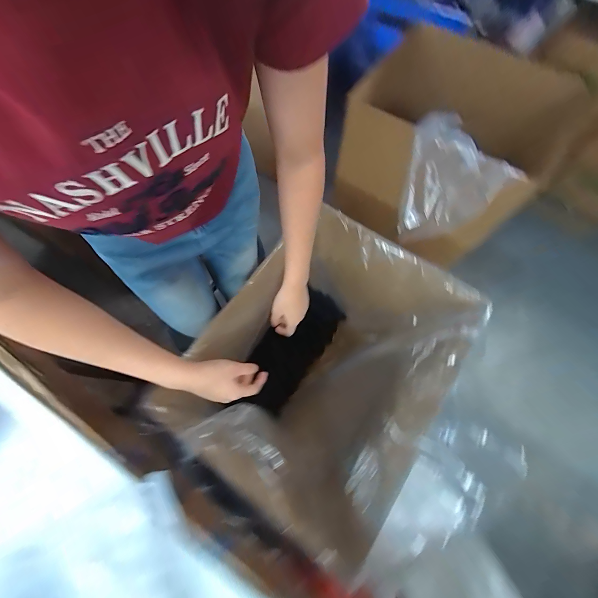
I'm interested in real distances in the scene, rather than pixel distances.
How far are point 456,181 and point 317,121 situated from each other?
26.32 inches

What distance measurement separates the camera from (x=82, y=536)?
0.338 meters

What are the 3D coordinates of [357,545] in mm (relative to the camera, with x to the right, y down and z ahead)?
(102, 427, 507)

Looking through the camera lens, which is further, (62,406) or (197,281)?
(197,281)

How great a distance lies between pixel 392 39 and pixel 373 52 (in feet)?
0.256

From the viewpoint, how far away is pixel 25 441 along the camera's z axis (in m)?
0.388

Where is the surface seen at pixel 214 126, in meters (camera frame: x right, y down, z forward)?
(-0.067, -0.138, 0.234)

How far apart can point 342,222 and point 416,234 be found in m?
0.395

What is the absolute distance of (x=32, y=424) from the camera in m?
0.399

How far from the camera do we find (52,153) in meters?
0.169

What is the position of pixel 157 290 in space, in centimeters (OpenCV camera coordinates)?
(-26.8, -1.5, 55.5)

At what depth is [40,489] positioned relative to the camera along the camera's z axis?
1.178 feet

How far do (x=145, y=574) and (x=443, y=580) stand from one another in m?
0.659

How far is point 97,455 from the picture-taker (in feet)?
1.272

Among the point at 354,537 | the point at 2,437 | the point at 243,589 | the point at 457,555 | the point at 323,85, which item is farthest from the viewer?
the point at 457,555

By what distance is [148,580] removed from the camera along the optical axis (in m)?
0.329

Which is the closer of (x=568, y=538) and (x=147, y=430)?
(x=147, y=430)

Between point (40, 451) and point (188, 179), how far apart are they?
0.409 m

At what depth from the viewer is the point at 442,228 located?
0.886 meters

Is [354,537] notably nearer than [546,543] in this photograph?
Yes

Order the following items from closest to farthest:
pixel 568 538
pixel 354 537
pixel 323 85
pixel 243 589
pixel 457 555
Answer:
1. pixel 323 85
2. pixel 243 589
3. pixel 354 537
4. pixel 457 555
5. pixel 568 538

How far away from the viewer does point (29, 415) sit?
402mm

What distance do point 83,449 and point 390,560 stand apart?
0.739 m
